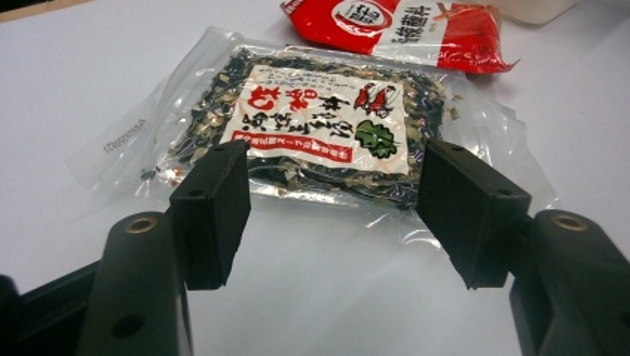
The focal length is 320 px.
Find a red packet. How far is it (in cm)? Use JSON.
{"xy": [401, 25], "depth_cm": 33.1}
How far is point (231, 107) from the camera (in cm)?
22.5
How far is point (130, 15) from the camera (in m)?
0.329
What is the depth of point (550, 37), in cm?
34.3
